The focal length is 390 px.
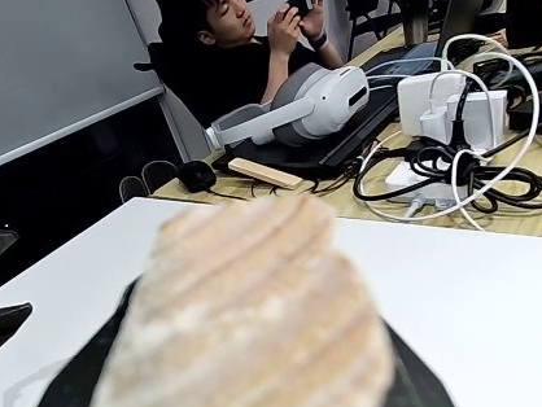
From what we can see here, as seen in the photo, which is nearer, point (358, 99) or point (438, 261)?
point (438, 261)

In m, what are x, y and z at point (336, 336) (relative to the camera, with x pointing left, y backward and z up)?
(-0.011, -0.067, -0.023)

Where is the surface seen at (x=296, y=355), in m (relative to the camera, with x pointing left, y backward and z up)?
(-0.004, -0.063, -0.025)

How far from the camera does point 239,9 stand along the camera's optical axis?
4.201 ft

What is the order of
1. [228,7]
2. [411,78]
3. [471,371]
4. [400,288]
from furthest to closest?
[228,7]
[411,78]
[400,288]
[471,371]

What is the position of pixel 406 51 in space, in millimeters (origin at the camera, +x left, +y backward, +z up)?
(-365, -1140, 409)

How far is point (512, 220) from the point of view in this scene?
407 millimetres

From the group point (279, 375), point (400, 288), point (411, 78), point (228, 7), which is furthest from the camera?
point (228, 7)

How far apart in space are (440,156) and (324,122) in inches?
8.43

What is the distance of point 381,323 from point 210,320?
0.101ft

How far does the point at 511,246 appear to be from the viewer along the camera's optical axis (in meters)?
0.363

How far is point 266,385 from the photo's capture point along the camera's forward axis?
5.9cm

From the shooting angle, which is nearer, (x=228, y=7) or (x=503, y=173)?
(x=503, y=173)

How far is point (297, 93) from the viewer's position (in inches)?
25.19

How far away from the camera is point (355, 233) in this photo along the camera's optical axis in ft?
1.440

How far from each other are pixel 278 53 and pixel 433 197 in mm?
847

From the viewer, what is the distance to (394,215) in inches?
18.47

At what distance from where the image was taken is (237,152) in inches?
28.79

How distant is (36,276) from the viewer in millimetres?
543

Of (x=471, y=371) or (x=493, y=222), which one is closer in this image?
(x=471, y=371)

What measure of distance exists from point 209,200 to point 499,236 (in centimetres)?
40.8

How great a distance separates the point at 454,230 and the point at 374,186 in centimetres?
14.9

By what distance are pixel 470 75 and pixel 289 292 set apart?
19.55 inches
